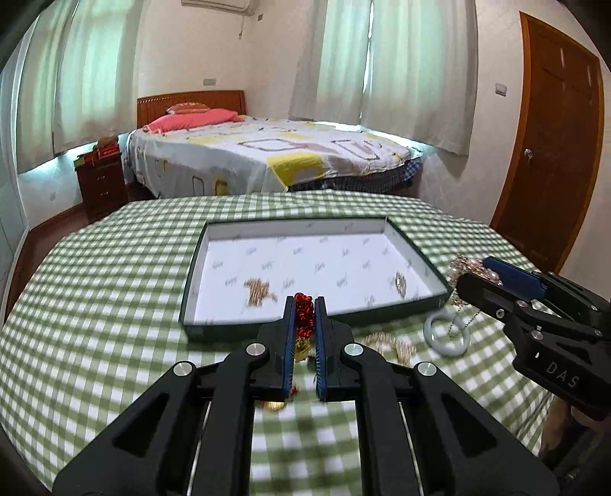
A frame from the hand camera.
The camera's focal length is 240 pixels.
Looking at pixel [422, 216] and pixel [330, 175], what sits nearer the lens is pixel [422, 216].
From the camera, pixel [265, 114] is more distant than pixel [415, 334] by 214.9 centimeters.
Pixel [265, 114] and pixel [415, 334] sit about 277.0 centimeters from each other.
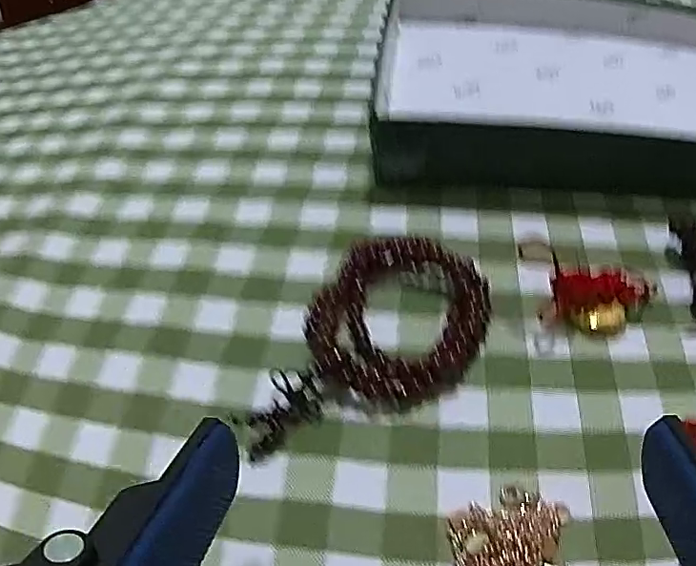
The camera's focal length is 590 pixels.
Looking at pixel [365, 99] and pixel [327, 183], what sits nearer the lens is pixel [327, 183].
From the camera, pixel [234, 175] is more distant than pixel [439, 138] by 3.8 centimeters.
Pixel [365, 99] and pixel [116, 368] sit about 20.0 centimeters from each other.
